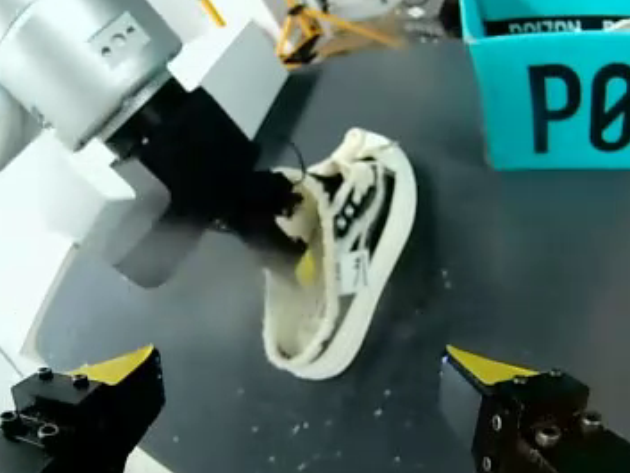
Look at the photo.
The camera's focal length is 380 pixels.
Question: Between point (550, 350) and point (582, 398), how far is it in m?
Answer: 0.219 m

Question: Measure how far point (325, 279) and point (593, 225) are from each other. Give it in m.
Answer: 0.250 m

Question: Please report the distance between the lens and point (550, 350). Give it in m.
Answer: 0.245 m

